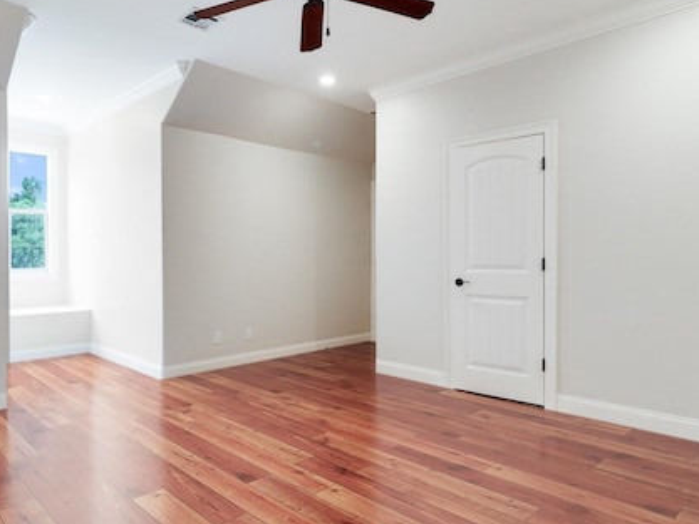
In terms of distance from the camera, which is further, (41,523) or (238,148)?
(238,148)

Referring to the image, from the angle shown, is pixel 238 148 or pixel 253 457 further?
pixel 238 148

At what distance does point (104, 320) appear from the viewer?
548 cm

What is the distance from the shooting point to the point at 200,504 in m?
2.28

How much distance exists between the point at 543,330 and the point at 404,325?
130cm

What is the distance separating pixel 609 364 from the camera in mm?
3772

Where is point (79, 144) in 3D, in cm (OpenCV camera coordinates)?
(-350, -152, 594)

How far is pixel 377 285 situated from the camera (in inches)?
202

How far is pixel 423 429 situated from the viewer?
3.49 metres

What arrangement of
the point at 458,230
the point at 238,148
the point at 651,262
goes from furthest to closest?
the point at 238,148 → the point at 458,230 → the point at 651,262

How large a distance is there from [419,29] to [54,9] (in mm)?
2642

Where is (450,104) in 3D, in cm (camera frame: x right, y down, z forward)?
(88, -143, 460)

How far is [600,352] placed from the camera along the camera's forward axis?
12.5 feet

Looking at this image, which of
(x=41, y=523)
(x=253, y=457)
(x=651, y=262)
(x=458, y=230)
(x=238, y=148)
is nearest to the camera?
(x=41, y=523)

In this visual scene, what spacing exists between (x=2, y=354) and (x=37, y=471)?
1489 millimetres

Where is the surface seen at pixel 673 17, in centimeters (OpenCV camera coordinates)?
(211, -162, 354)

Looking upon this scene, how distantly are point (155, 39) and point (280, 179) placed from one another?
2.36m

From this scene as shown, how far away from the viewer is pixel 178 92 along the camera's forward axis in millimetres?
4346

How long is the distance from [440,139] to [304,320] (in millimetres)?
2730

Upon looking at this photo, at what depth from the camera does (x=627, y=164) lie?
12.2 feet

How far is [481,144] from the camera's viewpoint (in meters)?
4.40

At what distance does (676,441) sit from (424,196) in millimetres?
2621

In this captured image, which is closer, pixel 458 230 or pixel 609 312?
pixel 609 312
